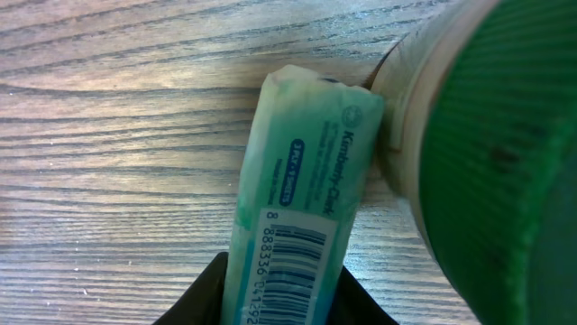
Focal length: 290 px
How much distance separates the camera from the spot at [65, 127]? (Unit: cm) Leave out the unit.
12

Is the spot at [298, 46] located more distant from the camera compared to the spot at [24, 236]? Yes or no?
no

What's the distance between the spot at [103, 262] and the spot at [298, 46]? (Unit: cm) Leave out the unit.
13

